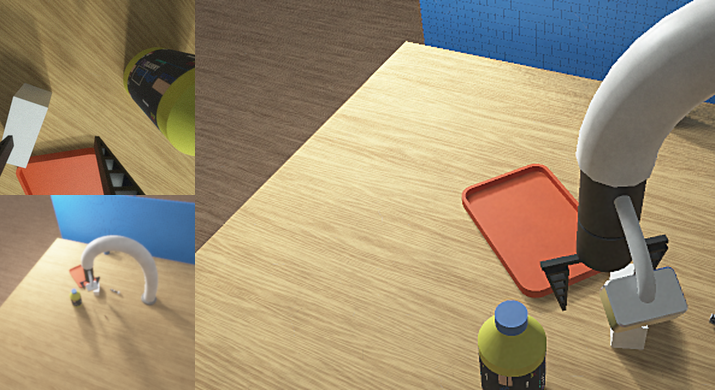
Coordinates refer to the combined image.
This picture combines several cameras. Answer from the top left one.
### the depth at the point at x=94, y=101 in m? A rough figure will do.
0.19 m

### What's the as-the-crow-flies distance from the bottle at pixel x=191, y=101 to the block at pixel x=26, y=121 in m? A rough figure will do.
0.14 m

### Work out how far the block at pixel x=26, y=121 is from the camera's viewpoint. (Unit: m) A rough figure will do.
0.15 m

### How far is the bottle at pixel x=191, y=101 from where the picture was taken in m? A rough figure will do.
0.10 m

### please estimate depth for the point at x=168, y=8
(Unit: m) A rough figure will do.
0.16 m

